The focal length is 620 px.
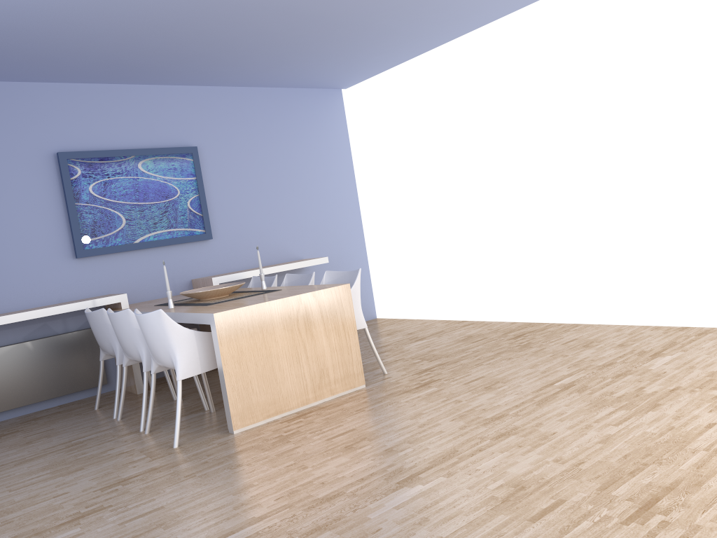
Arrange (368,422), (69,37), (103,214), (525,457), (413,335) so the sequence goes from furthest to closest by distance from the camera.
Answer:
(413,335) → (103,214) → (69,37) → (368,422) → (525,457)

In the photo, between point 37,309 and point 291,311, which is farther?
point 37,309

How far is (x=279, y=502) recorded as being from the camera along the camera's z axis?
2579 mm

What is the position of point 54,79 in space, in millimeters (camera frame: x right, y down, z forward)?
(-2548, -1586, 5200)

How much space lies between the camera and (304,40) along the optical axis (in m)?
5.21

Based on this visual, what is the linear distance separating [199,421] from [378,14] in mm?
3298

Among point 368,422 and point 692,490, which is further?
point 368,422

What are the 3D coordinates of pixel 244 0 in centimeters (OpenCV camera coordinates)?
(-77, -180, 415)

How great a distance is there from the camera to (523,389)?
363 cm

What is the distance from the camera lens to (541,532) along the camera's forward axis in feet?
6.67

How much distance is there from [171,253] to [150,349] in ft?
7.34

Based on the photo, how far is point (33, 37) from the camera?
13.9 feet

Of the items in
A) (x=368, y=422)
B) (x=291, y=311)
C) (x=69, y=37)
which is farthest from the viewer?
(x=69, y=37)

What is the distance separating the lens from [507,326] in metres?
5.58

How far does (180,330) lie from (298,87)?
3.94 m

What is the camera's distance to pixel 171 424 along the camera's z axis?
406 centimetres

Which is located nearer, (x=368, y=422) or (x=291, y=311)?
(x=368, y=422)

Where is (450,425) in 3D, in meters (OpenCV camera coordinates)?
(0.47, 0.81, 3.20)

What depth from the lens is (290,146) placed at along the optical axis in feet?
22.0

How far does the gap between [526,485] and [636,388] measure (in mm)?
1283

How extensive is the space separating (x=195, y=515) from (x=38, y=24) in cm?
330

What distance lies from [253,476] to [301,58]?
4.02 m

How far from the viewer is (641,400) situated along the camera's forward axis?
3.13m
